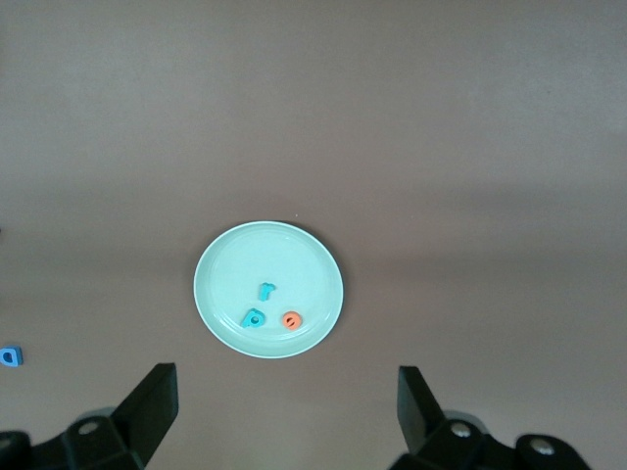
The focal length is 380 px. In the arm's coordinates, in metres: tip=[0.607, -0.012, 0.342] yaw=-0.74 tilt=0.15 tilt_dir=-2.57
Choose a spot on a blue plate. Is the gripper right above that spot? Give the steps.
Blue plate: at (266, 268)
Where the gripper would land: (314, 215)
Offset right in the picture ≈ -0.064 m
Offset up in the picture ≈ -0.072 m
Picture right, in the arm's axes = (cos(yaw), sin(yaw)) = (cos(-0.74), sin(-0.74)) = (0.738, -0.674)
Picture up, in the arm's axes = (-sin(yaw), cos(yaw)) = (0.674, 0.738)
Move = offset right × picture right + offset up × picture up = -0.064 × (0.738, -0.674) + (-0.072) × (0.674, 0.738) = (-0.096, -0.010) m
New position = tip + move = (0.607, -0.012) + (-0.096, -0.010) = (0.511, -0.022) m
Length of the move = √((-0.096)² + (-0.010)²) = 0.097 m
Lined up (within 0.02 m)? 0.097 ≥ 0.02, so no
